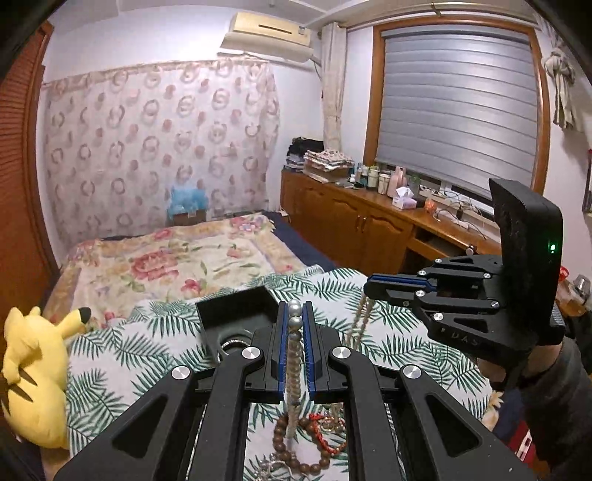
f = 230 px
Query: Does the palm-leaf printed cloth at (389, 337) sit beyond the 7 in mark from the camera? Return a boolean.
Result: true
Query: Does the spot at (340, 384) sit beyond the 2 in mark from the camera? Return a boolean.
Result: true
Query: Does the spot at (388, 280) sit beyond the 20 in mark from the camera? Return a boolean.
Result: false
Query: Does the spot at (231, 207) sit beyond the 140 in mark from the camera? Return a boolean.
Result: false
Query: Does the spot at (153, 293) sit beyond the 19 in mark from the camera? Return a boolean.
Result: true
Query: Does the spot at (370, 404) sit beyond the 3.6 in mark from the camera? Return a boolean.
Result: false
